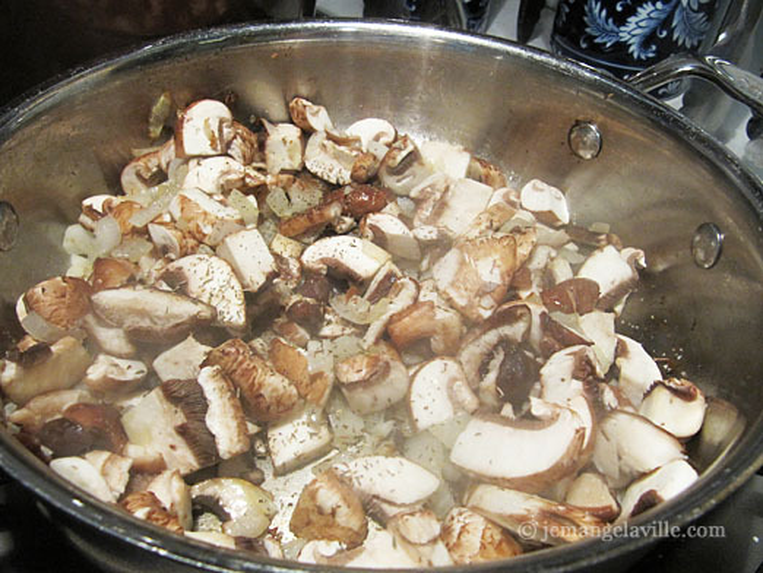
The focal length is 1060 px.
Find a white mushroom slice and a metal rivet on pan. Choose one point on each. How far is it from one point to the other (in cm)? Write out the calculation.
White mushroom slice: at (534, 515), depth ≈ 32.3 cm
Metal rivet on pan: at (706, 244), depth ≈ 39.6 cm
Offset in the image plane ≈ 11.4 cm
Depth offset = 39.6 - 32.3 = 7.3 cm
Total distance = √(offset in the image plane² + depth offset²) = √(11.4² + 7.3²) = 13.5 cm
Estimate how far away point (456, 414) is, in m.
0.361
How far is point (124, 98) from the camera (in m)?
0.415
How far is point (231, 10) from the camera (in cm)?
44.1
